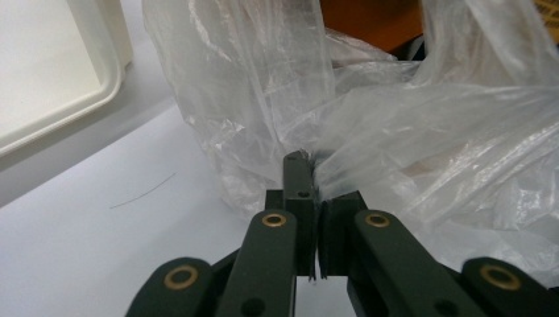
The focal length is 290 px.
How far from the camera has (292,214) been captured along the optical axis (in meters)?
0.073

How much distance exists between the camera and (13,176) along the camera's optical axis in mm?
122

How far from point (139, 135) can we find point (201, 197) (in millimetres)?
52

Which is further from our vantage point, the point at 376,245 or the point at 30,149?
the point at 30,149

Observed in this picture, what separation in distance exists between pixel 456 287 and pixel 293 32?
0.374 feet

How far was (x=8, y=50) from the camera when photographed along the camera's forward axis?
175 mm

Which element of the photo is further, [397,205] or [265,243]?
[397,205]

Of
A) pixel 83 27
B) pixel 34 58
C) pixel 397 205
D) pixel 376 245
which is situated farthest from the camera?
pixel 34 58

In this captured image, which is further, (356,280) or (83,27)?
(83,27)

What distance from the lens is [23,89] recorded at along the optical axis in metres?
0.159

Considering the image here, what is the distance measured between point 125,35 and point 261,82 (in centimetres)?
9.9

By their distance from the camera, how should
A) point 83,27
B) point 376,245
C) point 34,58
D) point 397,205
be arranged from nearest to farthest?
point 376,245 → point 397,205 → point 83,27 → point 34,58

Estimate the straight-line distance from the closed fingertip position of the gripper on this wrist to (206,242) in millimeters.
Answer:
50

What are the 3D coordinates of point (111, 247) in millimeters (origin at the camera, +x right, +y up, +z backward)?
(-69, -36, -116)

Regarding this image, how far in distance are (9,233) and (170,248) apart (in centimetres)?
6.6

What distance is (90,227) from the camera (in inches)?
4.74

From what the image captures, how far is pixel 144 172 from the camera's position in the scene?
0.138 m

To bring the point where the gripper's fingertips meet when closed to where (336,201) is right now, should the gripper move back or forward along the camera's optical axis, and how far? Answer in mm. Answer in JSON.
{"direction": "back", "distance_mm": 34}

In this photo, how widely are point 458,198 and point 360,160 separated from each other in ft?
0.129

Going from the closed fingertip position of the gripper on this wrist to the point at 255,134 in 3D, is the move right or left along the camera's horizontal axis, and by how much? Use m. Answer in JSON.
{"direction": "left", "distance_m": 0.021}

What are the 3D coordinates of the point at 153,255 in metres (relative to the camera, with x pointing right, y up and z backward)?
(-0.052, -0.040, -0.116)

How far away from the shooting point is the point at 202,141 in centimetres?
13.9

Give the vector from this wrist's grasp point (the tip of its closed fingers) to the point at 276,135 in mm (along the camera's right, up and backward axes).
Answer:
(-11, 17, -8)

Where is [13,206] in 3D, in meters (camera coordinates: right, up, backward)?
(-0.115, -0.021, -0.122)

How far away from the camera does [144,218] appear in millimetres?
125

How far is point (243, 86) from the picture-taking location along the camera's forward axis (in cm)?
13.0
